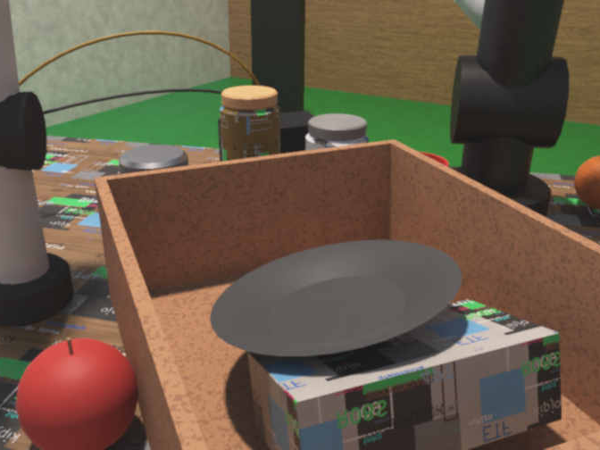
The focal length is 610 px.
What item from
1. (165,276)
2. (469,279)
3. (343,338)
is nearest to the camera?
(343,338)

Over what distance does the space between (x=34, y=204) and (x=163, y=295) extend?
143mm

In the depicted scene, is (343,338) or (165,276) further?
(165,276)

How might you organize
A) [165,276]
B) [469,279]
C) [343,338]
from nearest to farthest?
[343,338], [469,279], [165,276]

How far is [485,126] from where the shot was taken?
2.275ft

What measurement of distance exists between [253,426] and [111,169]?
0.588m

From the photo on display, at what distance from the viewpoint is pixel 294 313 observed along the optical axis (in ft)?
1.445

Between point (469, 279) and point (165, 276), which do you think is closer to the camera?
point (469, 279)

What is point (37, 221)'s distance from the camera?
0.527 meters

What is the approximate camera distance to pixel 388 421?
13.77 inches

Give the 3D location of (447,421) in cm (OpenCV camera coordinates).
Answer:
(8.6, 11.6, 36.5)

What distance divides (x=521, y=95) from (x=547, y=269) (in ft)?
0.942

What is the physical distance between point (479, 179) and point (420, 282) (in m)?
0.338

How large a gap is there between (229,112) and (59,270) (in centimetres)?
26.1

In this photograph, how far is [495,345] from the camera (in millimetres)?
378

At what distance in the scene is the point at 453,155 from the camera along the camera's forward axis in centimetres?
289.2

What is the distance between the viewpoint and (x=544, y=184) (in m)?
0.761

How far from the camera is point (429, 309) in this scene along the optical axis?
0.384 m

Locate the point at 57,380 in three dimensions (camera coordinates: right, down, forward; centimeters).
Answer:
(-14.6, 9.4, 36.4)

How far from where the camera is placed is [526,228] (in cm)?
46.5

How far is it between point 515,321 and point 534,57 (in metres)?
0.355

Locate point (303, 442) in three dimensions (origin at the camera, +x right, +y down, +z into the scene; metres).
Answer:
(0.002, 0.117, 0.330)
